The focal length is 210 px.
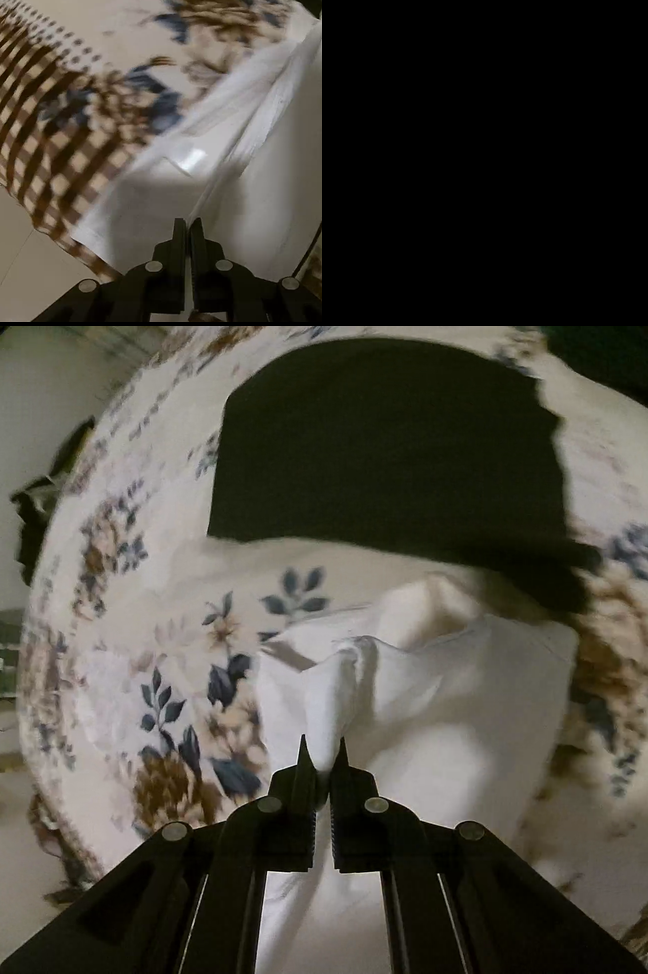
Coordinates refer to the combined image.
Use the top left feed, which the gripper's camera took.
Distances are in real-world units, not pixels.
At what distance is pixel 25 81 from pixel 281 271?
357 mm

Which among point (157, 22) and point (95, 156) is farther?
point (157, 22)

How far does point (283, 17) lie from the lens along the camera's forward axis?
298mm

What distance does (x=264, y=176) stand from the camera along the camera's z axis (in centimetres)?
19.0

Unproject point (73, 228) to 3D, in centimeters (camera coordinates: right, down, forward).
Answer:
(-8.3, 6.2, 18.0)

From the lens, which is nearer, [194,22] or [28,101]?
[28,101]

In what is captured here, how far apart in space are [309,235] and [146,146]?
0.210 m

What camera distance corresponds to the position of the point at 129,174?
19.5 cm

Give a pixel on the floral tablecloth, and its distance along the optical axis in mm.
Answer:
[121,18], 230 mm

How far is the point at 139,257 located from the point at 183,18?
29.6 cm

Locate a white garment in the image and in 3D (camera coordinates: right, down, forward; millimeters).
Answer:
(270, 147), at (112, -15, 197)

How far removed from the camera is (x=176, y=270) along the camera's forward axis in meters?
0.074

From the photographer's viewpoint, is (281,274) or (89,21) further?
(89,21)

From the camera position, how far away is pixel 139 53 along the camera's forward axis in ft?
0.732

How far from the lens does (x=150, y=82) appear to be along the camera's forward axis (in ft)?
0.716

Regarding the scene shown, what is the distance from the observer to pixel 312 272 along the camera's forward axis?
189 millimetres

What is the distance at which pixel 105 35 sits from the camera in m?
0.221

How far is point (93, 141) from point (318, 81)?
316 mm

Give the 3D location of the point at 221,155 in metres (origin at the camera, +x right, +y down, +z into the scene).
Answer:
(0.061, -0.006, 0.209)
